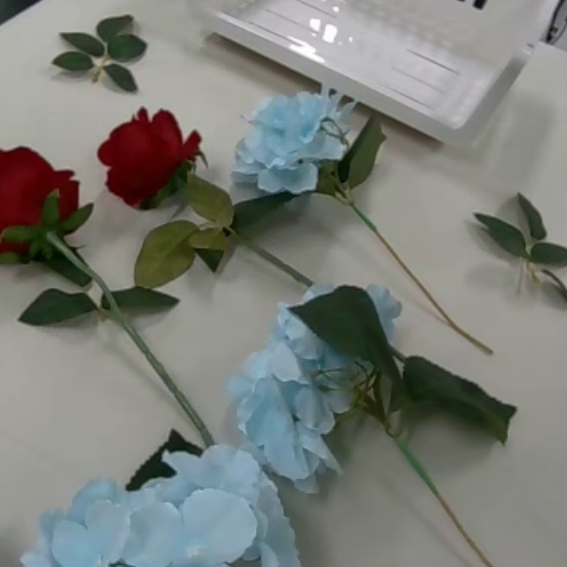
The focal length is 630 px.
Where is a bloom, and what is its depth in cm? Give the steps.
Position in the image: (282, 143)
Endpoints: (248, 134), (343, 151)
Apparent size = √((343 − 248)² + (151 − 134)²) = 97 px
True size ≈ 7.9 cm
Depth = focal length × true size / apparent size = 630 × 7.9 / 97 = 51.3 cm
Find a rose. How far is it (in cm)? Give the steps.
Position in the image: (138, 160)
Endpoints: (116, 193), (175, 119)
Apparent size = √((175 − 116)² + (193 − 119)²) = 95 px
True size ≈ 8.0 cm
Depth = focal length × true size / apparent size = 630 × 8.0 / 95 = 53.1 cm
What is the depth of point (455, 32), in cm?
82.1
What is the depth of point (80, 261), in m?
0.46
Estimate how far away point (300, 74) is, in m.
0.73
